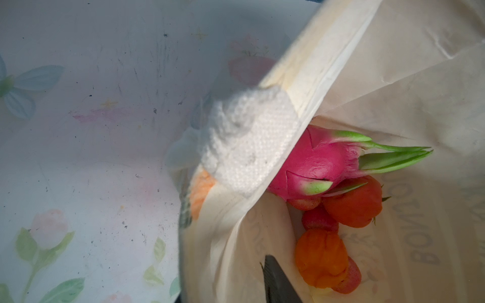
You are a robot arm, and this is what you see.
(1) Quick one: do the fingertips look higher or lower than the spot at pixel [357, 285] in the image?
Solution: In the image, the fingertips appear higher than the spot at pixel [357, 285].
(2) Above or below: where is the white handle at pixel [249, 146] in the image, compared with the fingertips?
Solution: In the image, the white handle at pixel [249, 146] is above the fingertips.
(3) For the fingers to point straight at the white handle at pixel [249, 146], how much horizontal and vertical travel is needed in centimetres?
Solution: To face the white handle at pixel [249, 146] head-on, the hand should translate 0.4 cm to the right and 6.4 cm up.
